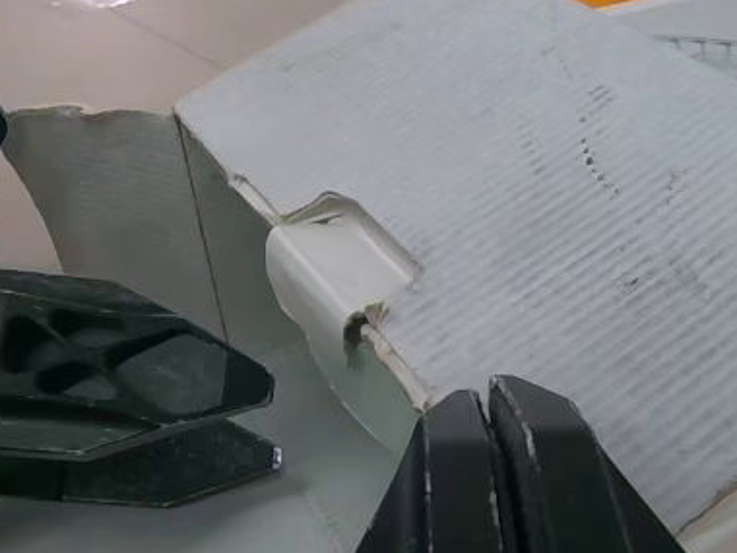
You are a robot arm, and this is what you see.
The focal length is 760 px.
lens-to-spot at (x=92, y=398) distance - 12cm
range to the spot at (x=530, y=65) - 16cm
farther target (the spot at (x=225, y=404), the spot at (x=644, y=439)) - the spot at (x=225, y=404)
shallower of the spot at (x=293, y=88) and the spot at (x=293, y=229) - the spot at (x=293, y=229)
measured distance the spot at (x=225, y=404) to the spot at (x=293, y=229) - 3cm
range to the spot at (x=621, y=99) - 15cm
